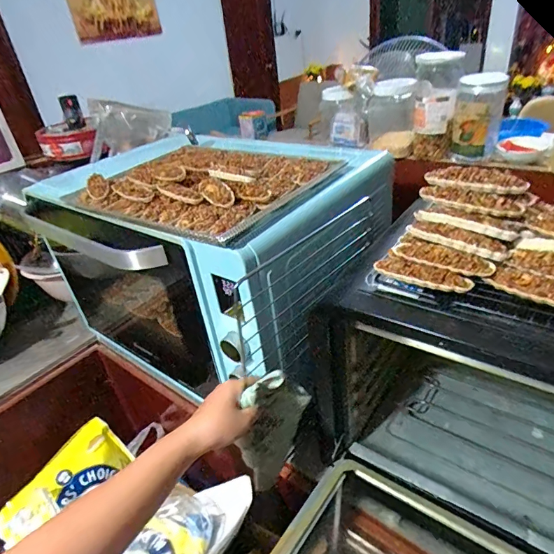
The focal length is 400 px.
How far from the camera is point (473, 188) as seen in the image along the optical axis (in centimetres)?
44.6

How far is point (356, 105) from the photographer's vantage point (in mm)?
937

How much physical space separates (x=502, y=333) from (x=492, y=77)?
1.929 ft

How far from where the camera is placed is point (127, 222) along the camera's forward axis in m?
0.65

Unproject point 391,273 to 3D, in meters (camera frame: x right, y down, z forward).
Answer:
(0.130, -0.004, 0.458)

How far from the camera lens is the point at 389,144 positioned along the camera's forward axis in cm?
92.9

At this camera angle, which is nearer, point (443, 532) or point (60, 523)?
point (60, 523)

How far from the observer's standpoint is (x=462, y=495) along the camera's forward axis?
582mm

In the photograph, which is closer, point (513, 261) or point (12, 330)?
point (513, 261)

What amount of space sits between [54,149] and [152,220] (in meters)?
1.03

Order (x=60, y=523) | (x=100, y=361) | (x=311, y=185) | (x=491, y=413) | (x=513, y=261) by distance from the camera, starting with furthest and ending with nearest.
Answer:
(x=100, y=361) → (x=491, y=413) → (x=311, y=185) → (x=513, y=261) → (x=60, y=523)

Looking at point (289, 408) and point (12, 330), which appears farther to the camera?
point (12, 330)

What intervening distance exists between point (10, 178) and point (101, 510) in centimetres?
124.7

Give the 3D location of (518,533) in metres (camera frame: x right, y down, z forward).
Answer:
(0.312, 0.331, 0.520)

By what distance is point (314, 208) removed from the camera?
59.2 centimetres

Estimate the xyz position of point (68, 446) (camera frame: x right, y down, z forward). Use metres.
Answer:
(-0.361, 0.293, 0.695)

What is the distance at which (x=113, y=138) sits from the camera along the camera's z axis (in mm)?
1286

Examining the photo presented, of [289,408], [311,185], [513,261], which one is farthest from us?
[311,185]

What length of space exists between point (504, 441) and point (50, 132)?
1546 mm

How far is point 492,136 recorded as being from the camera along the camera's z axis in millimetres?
769

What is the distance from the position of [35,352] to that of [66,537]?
2.765 ft

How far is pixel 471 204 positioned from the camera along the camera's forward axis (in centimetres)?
43.8

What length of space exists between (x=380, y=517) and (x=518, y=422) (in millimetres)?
298
